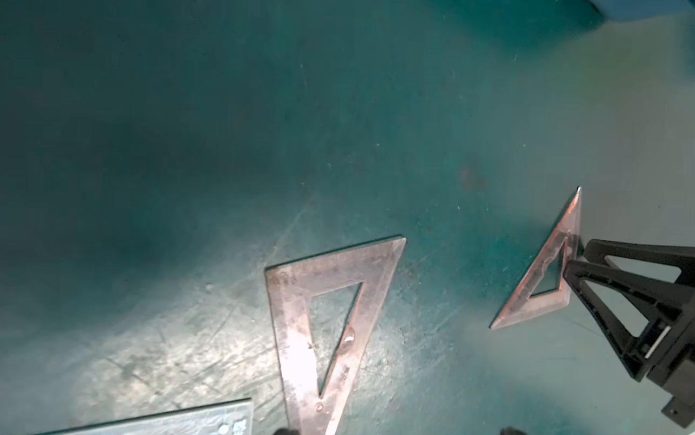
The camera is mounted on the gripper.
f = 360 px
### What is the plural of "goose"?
The plural of "goose" is "geese".

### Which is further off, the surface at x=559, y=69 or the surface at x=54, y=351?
the surface at x=559, y=69

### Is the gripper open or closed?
The gripper looks closed or nearly closed, with its fingertips close together at one of the triangles.

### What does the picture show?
A black gripper reaches in from the right to one of two clear triangular drafting tools on a scuffed green surface, with part of a clear flat piece at the bottom left.

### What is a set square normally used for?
It is normally used for drawing straight lines and accurate angles.

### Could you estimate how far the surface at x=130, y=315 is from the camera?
139mm

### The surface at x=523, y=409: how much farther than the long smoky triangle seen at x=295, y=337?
85mm

